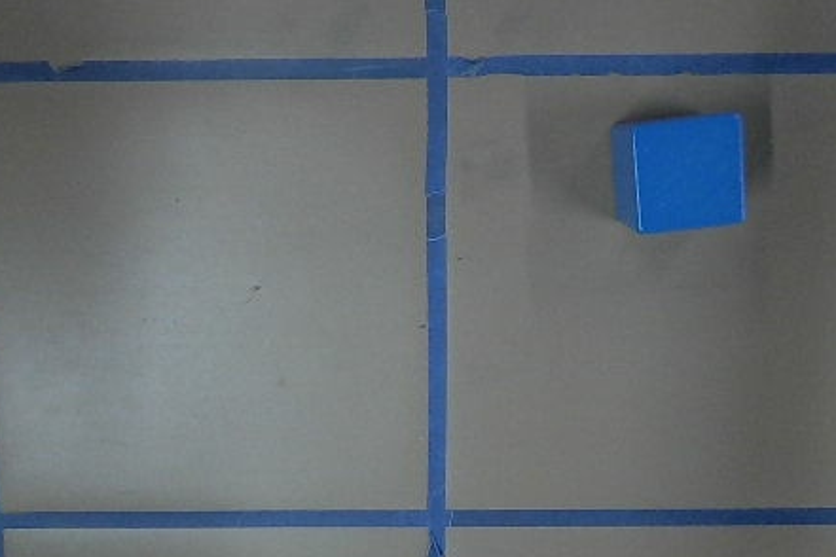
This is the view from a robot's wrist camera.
gripper opening for the blue block:
57 mm
distance camera to the blue block:
389 mm
